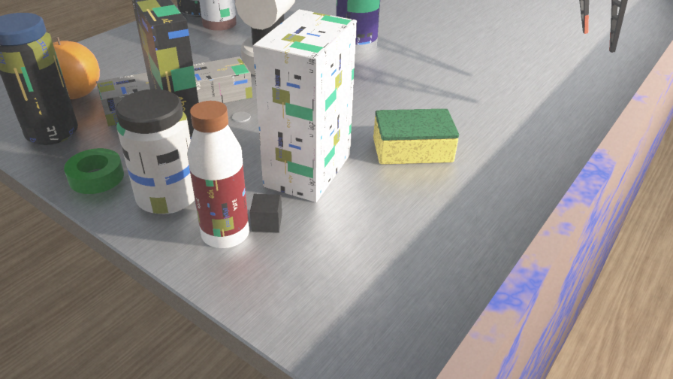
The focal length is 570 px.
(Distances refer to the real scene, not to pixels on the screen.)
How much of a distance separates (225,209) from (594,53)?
673 mm

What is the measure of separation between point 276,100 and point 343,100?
84mm

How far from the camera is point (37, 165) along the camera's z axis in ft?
2.071

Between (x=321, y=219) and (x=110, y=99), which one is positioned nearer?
(x=321, y=219)

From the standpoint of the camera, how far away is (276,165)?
1.918 ft

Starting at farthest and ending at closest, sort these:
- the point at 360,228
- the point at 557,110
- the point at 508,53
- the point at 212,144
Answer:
the point at 508,53 > the point at 557,110 > the point at 360,228 > the point at 212,144

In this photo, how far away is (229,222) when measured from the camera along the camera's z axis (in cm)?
52.1

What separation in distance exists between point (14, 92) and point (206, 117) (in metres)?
0.291

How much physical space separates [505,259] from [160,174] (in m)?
0.336

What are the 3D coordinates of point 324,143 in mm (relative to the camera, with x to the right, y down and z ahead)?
(-12, -46, 566)

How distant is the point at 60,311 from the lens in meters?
1.475

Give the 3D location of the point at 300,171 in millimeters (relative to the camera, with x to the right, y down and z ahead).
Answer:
(-37, -19, 576)

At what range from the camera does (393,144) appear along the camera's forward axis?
2.069 feet

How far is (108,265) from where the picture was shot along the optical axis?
1.604m

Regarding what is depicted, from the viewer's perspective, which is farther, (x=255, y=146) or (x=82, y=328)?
(x=82, y=328)

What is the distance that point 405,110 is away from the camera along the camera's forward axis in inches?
26.22

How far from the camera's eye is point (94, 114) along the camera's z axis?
71.6 centimetres

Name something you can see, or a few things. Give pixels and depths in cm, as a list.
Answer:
- bottle (217,177): 48.6 cm
- coin (241,116): 71.7 cm
- jar (34,80): 60.7 cm
- sponge (414,136): 62.6 cm
